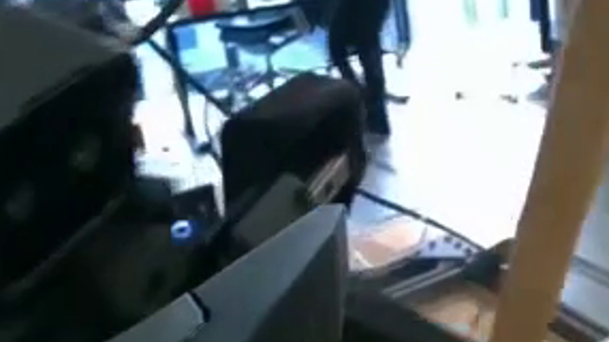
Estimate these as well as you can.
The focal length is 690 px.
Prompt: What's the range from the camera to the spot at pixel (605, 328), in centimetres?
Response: Seen from the camera, the spot at pixel (605, 328) lies at a depth of 57.0 cm.

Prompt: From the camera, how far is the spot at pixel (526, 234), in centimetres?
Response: The estimated depth of the spot at pixel (526, 234) from the camera is 9.2 cm.

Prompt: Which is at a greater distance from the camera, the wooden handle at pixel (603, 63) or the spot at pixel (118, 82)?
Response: Of the two, the wooden handle at pixel (603, 63) and the spot at pixel (118, 82), the farther is the spot at pixel (118, 82).

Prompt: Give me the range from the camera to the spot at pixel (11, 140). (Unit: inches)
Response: The spot at pixel (11, 140) lies at roughly 5.8 in from the camera.

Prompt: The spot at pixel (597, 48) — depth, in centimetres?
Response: The depth of the spot at pixel (597, 48) is 7.7 cm.

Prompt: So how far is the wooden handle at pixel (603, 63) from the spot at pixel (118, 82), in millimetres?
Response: The actual distance between the wooden handle at pixel (603, 63) and the spot at pixel (118, 82) is close to 118 mm.

